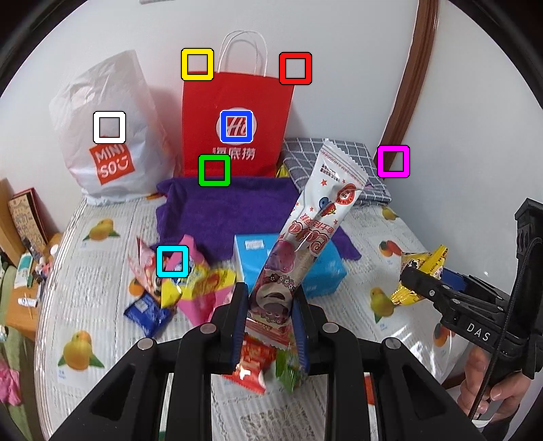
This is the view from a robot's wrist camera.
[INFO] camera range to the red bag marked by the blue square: 38.6 centimetres
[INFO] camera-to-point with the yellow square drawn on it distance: 33.6 centimetres
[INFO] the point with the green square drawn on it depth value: 45.0 centimetres
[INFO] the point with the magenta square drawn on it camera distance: 66.5 centimetres
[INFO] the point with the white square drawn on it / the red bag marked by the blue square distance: 25.8 centimetres
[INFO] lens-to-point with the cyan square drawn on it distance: 25.4 centimetres
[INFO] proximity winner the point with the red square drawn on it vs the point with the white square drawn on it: the point with the white square drawn on it
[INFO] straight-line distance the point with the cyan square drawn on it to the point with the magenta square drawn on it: 80.1 centimetres
